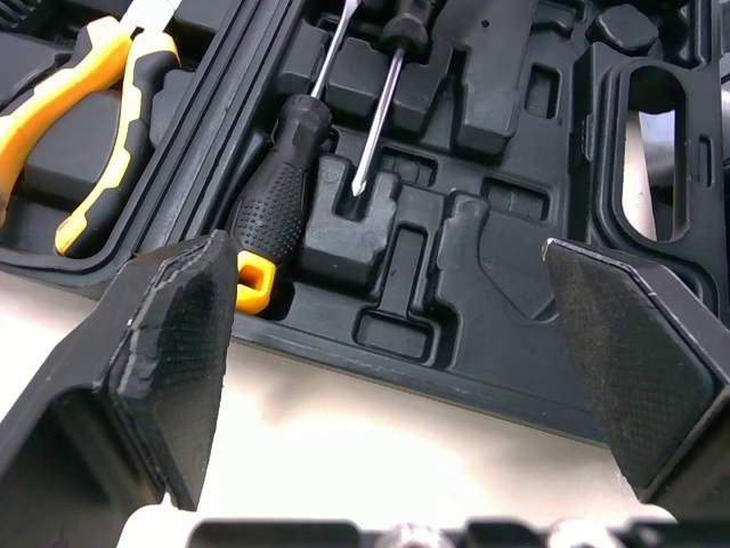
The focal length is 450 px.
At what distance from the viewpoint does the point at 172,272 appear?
0.069 metres

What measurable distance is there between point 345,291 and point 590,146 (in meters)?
0.117

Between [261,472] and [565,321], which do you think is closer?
[565,321]

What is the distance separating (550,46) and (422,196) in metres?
0.108

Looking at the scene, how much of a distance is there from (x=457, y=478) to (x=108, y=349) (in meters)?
0.117

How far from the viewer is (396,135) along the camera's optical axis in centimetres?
18.1

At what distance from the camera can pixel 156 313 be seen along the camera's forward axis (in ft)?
0.200

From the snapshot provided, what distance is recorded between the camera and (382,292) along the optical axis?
0.153 metres

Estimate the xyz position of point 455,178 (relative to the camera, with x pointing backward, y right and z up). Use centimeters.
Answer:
(-17.6, 3.5, 3.7)

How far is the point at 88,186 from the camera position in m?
0.152

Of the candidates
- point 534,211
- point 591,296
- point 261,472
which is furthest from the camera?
point 534,211

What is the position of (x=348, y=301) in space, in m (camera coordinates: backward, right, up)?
(-0.151, -0.006, -0.010)

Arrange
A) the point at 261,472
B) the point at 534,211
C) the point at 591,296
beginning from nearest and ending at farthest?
the point at 591,296 < the point at 261,472 < the point at 534,211

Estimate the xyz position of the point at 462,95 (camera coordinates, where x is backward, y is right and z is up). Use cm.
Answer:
(-18.5, 4.0, 7.3)

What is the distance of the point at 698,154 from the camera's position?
18.0cm

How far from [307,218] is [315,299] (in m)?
0.028

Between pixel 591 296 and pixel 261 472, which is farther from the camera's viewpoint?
pixel 261 472

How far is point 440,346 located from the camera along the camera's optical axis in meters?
0.148

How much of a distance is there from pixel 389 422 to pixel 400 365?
0.025 metres

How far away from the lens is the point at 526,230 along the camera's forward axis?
16.3 cm

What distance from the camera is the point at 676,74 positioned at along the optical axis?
19.3cm

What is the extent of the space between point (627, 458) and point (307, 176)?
129 mm
